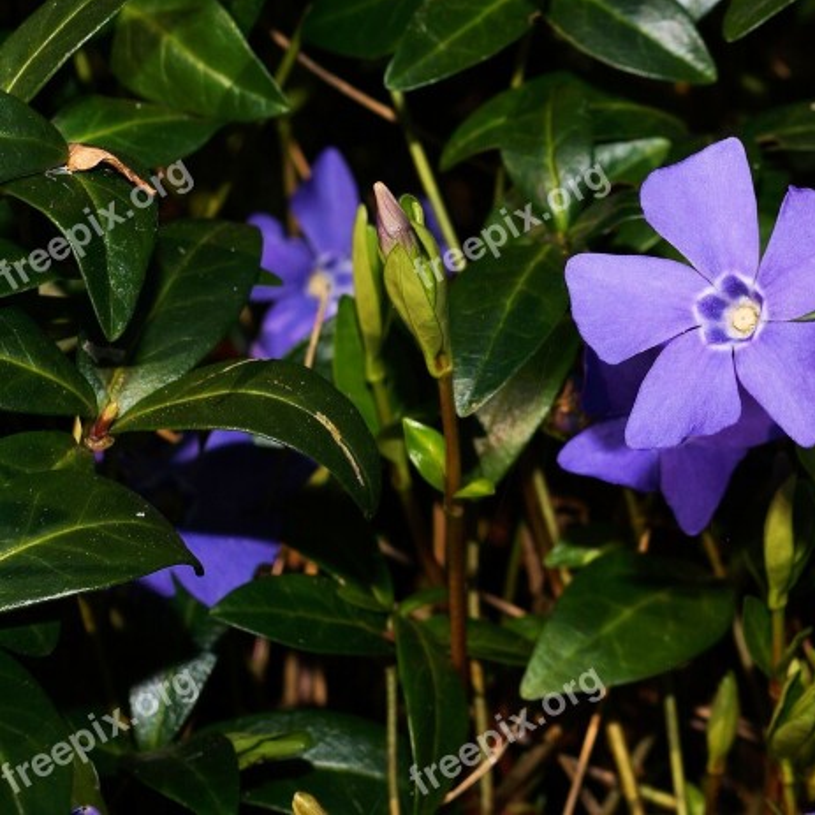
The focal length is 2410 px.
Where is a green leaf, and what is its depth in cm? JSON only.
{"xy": [271, 418], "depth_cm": 23.9}
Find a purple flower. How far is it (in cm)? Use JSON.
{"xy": [724, 301], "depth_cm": 24.0}
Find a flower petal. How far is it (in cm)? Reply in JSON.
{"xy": [708, 210], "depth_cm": 23.7}
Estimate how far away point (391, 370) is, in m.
0.275
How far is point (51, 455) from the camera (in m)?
0.246
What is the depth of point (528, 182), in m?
0.271
